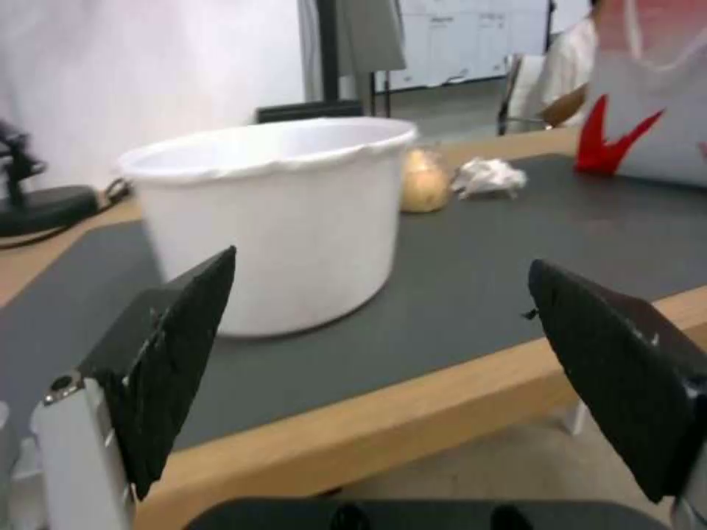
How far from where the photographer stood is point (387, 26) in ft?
5.662

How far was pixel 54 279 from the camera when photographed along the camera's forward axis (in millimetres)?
353

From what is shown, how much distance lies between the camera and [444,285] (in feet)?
0.955

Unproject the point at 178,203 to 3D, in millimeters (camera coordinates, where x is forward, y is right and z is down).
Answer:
(208, -102, -28)

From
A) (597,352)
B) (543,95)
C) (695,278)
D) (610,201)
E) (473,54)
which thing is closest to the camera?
(597,352)

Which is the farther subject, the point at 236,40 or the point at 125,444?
the point at 236,40

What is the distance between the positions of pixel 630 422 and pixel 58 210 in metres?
0.656

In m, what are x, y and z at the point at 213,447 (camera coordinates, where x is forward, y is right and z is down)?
(0.177, -0.069, 0.068)

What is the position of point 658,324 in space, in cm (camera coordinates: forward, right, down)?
(8.1, 7.0, 1.0)

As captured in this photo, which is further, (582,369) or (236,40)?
(236,40)

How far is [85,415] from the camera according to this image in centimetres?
6.5

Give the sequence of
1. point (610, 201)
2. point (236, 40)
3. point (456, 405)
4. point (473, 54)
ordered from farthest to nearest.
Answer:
point (473, 54) > point (236, 40) > point (610, 201) > point (456, 405)

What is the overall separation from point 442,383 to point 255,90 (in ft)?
2.209

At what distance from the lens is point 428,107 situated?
315.0 cm

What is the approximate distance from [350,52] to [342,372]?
1.929 m

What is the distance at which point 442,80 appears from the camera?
295.3 cm

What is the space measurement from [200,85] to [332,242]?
622mm

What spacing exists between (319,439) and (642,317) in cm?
14.3

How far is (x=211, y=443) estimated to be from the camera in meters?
0.180

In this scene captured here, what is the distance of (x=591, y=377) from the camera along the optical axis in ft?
0.298

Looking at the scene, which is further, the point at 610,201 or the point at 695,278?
the point at 610,201

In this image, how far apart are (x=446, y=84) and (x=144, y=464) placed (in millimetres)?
3252

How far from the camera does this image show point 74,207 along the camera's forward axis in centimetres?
52.8
